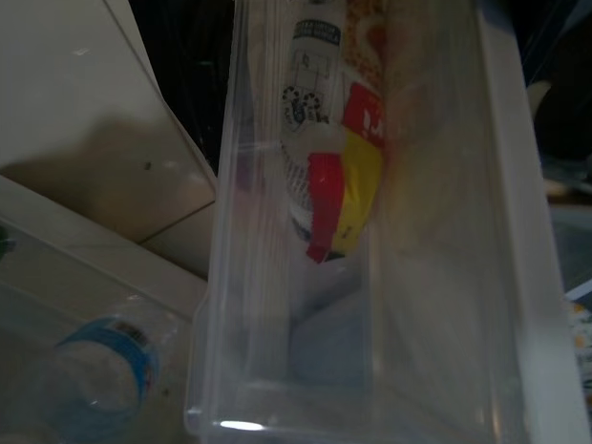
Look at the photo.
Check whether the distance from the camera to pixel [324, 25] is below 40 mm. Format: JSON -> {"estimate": false}
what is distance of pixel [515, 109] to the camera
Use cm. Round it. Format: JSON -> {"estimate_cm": 6}
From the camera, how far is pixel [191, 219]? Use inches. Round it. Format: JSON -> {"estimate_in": 15}
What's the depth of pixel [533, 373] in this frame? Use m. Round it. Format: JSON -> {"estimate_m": 0.05}
